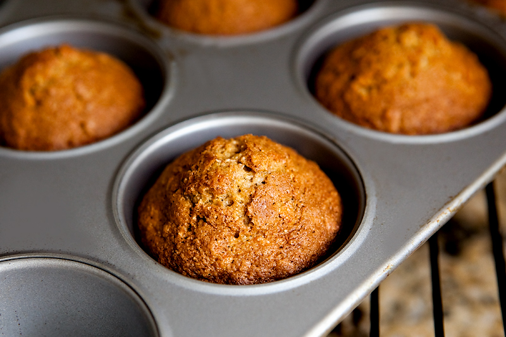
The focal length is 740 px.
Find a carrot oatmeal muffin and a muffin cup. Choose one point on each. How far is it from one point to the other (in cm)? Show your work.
Carrot oatmeal muffin: pixel (240, 212), depth ~ 19.4 cm
Muffin cup: pixel (230, 128), depth ~ 22.8 cm
Difference across the image ~ 2.4 cm
Depth difference = 22.8 - 19.4 = 3.4 cm
Total distance = sqrt(difference across the image**2 + depth difference**2) = sqrt(2.4**2 + 3.4**2) = 4.2 cm
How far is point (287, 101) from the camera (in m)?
0.23
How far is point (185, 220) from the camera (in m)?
0.20
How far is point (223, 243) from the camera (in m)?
0.19
